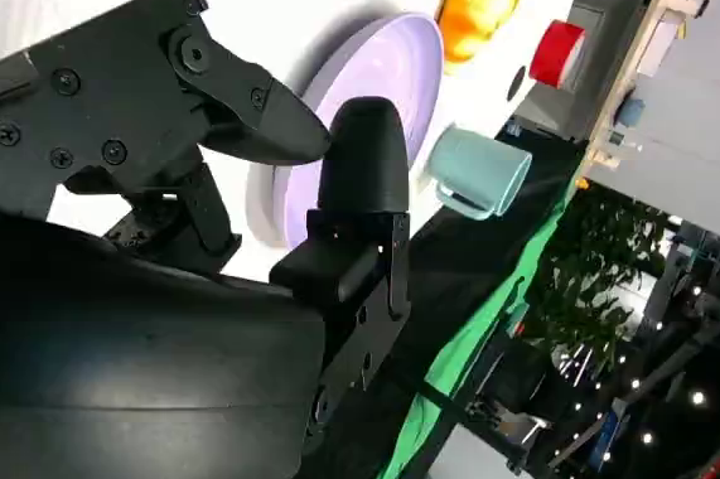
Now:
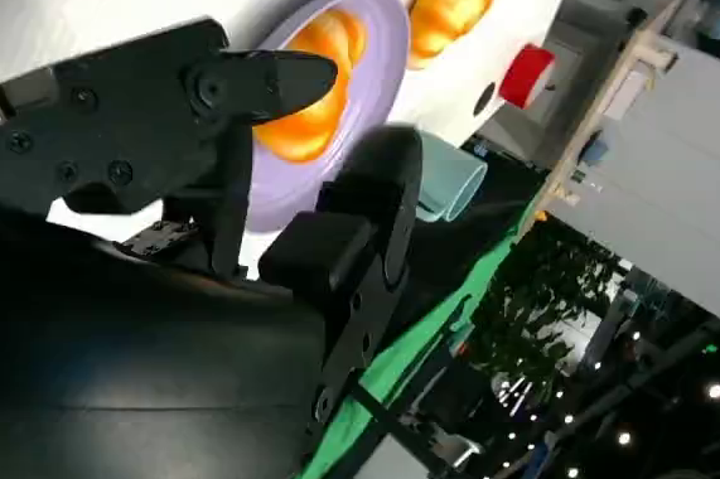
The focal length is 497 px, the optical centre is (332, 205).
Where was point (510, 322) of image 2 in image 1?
[562, 293]
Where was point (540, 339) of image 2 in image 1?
[596, 307]
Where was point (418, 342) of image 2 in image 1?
[477, 331]
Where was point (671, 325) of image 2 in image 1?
out of view
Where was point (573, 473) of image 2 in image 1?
[647, 438]
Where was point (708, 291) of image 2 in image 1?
out of view
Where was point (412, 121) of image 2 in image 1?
[450, 123]
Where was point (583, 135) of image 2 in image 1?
[616, 96]
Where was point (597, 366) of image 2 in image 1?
[658, 326]
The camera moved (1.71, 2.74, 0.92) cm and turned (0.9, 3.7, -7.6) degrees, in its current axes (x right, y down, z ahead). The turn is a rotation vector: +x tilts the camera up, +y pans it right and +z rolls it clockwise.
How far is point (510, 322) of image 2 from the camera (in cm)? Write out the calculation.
Same point in image 1: (562, 293)
Lens distortion: small
Without the rotation = (562, 293) rotated by (-0.9, -3.7, 7.6) degrees = (511, 326)
Shift in y = 326 - 322 = 4 px, too small to triangulate
Depth: about 402.3 cm
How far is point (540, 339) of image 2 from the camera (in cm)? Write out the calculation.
Same point in image 1: (596, 307)
Lens distortion: small
Without the rotation = (596, 307) rotated by (-0.9, -3.7, 7.6) degrees = (541, 343)
Shift in y = 343 - 339 = 4 px, too small to triangulate
Depth: about 409.6 cm
